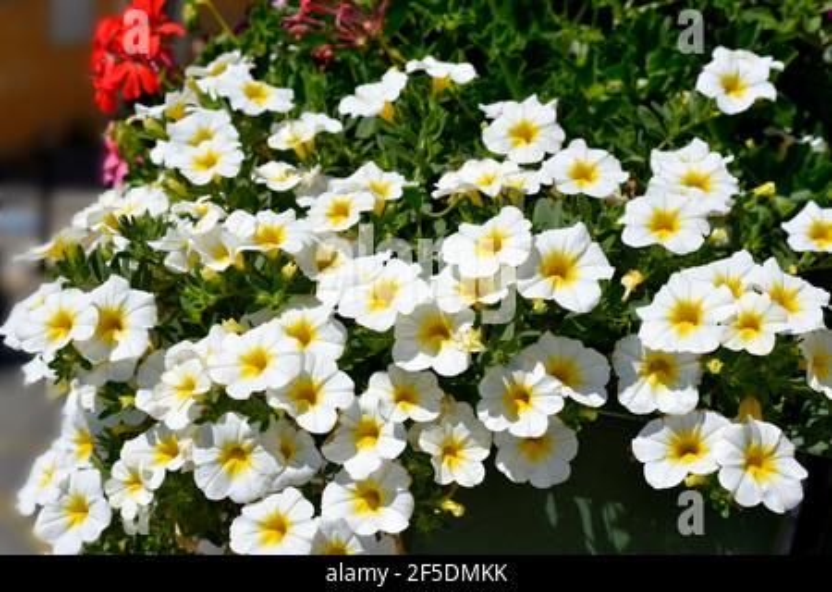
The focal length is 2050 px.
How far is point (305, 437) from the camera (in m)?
0.676
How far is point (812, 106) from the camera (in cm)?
81.7
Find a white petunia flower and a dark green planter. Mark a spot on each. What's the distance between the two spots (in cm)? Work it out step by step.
White petunia flower: at (685, 317), depth ≈ 66.7 cm
Dark green planter: at (598, 511), depth ≈ 71.3 cm
Gap in the image plane ≈ 7.2 cm
Depth gap = 71.3 − 66.7 = 4.6 cm
Distance = √(gap in the image plane² + depth gap²) = √(7.2² + 4.6²) = 8.5 cm
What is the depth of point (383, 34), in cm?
79.2
